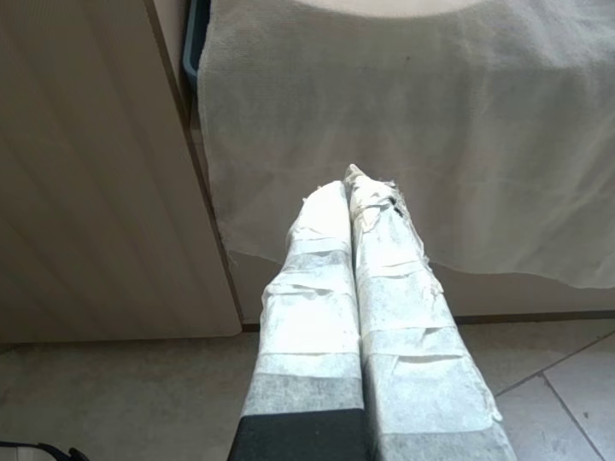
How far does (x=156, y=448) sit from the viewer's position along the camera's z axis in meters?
0.684

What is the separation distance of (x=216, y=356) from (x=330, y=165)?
415 mm

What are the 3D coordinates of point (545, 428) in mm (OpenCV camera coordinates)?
(299, 248, 692)

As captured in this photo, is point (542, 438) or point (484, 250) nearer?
point (484, 250)

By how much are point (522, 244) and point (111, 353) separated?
544 mm

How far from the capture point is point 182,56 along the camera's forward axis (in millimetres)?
362

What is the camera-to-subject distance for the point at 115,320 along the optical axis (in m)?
0.652

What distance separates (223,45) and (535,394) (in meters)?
0.604

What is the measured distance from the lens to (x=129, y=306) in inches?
24.34

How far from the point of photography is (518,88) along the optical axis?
1.211 feet

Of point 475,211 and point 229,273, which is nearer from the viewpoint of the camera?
point 475,211

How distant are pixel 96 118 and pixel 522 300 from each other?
0.539 metres

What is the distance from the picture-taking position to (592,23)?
1.209ft

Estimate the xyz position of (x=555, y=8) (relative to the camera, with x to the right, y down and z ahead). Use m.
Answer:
(0.168, -0.150, 0.369)

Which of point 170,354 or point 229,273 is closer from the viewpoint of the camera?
point 229,273

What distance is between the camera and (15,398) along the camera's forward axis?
719mm

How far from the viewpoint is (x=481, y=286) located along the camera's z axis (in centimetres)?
63.7
